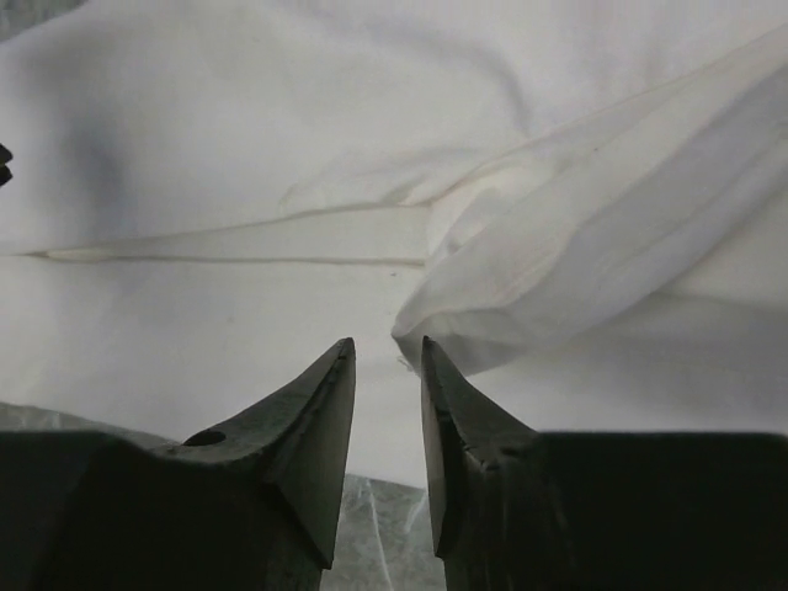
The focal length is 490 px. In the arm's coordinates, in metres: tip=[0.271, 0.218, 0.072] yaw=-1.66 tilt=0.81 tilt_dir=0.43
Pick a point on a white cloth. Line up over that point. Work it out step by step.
White cloth: at (275, 160)
Going straight down, the gripper lands at: (459, 312)
Error right in the picture ≈ -0.092 m
Error up in the picture ≈ 0.064 m
Picture right, in the arm's axes = (cos(yaw), sin(yaw)) = (cos(-1.66), sin(-1.66)) = (-0.089, -0.996)
Picture up, in the arm's axes = (-sin(yaw), cos(yaw)) = (0.996, -0.089)
Move = error right × picture right + error up × picture up = -0.092 × (-0.089, -0.996) + 0.064 × (0.996, -0.089) = (0.072, 0.086) m
New position = tip + move = (0.271, 0.218) + (0.072, 0.086) = (0.343, 0.304) m
Length of the move = √(0.072² + 0.086²) = 0.112 m
Lined up before the move (within 0.02 m)? 0.112 ≥ 0.02, so no
